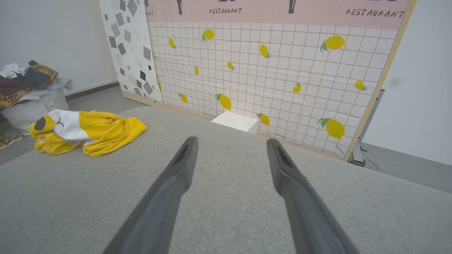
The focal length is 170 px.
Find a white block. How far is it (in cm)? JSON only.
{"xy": [228, 119], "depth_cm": 99.0}
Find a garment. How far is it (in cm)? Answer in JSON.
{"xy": [65, 129], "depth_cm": 35.0}
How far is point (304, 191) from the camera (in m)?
0.071
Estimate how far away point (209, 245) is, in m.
0.218
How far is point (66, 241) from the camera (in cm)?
22.1
